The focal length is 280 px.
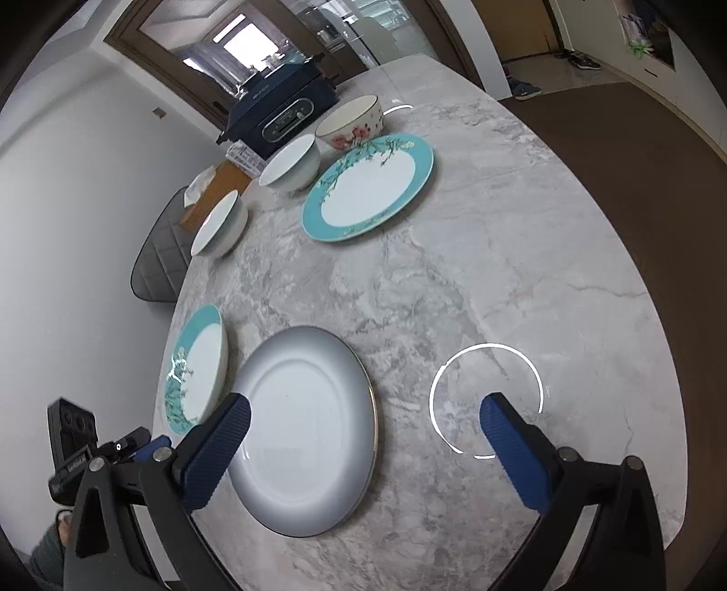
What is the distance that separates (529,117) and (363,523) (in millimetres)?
1940

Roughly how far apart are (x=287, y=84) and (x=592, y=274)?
28.57 inches

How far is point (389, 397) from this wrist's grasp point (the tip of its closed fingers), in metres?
0.080

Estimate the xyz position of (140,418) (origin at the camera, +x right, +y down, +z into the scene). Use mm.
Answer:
(-798, 365, 700)

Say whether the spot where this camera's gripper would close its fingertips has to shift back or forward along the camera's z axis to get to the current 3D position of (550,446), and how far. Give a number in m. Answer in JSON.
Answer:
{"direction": "back", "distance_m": 0.064}

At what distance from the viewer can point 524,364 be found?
0.520 ft

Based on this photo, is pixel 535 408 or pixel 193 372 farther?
pixel 193 372

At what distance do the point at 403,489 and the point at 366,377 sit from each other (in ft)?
0.300

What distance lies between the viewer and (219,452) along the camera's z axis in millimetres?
78

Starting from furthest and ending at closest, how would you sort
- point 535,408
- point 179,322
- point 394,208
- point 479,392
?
point 179,322, point 394,208, point 479,392, point 535,408

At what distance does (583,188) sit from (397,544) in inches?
12.73

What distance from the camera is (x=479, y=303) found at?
0.633ft

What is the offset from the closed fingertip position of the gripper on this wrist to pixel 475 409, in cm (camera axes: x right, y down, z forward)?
(7.2, 2.5, 3.6)

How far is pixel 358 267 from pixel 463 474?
0.679 feet

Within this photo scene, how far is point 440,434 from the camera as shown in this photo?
0.171m

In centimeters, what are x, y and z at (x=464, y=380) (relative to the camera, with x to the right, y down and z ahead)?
(6.7, 4.4, 17.7)

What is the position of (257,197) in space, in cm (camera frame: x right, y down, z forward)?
(-23.6, -25.9, 54.3)

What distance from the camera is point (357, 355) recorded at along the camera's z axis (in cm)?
23.4

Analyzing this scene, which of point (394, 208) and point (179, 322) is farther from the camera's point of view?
point (179, 322)

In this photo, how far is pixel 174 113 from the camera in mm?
1095

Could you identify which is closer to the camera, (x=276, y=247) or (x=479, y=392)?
(x=479, y=392)

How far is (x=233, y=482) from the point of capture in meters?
0.252

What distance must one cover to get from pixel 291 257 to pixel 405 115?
29.8 cm

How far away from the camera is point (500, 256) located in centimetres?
19.7

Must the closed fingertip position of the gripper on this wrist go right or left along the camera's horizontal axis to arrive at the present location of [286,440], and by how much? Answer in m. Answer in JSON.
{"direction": "left", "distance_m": 0.075}

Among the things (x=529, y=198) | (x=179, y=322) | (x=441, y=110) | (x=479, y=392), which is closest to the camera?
(x=479, y=392)

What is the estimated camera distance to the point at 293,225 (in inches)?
15.24
